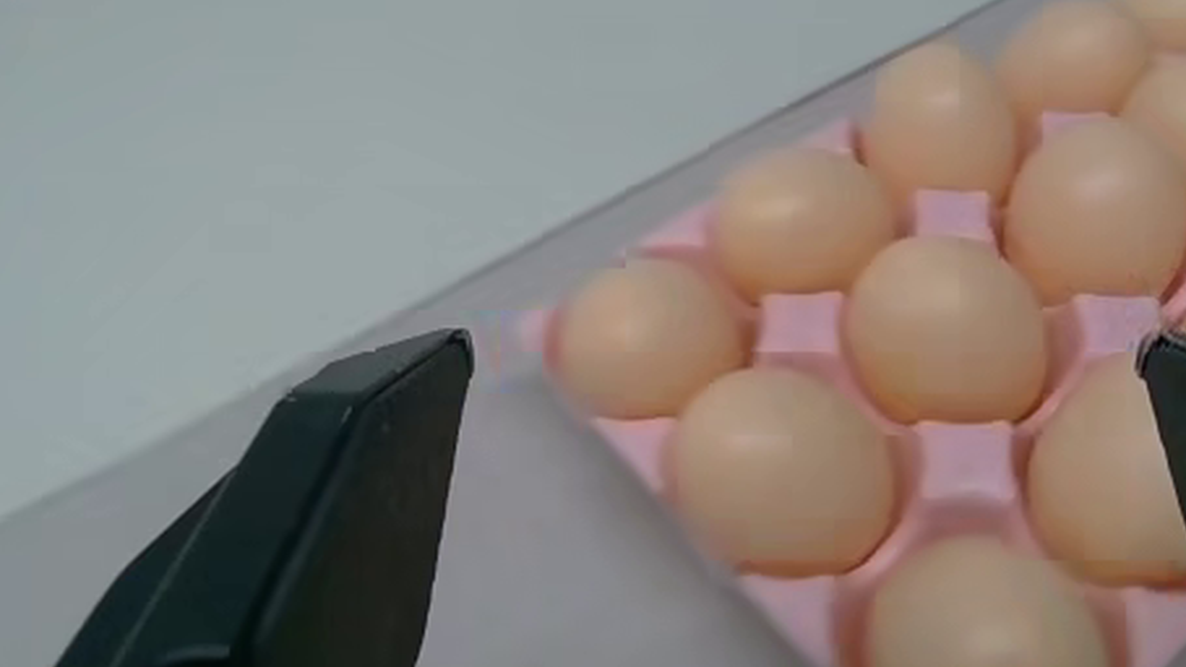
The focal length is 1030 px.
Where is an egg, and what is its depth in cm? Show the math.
Location: (983, 642)
Endpoints: (866, 659), (1109, 659)
Size in pixels = 1109 - 866 = 243 px
Real size ≈ 3.8 cm
Distance = focal length × real size / size in pixels = 1030 × 3.8 / 243 = 16.1 cm
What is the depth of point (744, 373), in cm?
18.8
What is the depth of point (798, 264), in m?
0.215
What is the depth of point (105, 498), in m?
0.233
